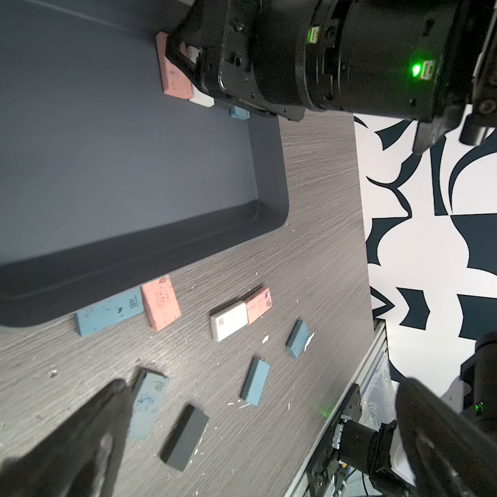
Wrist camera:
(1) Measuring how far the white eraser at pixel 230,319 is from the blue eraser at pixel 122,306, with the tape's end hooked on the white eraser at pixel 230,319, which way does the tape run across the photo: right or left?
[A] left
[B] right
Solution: A
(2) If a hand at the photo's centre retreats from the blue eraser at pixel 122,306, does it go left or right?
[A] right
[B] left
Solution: A
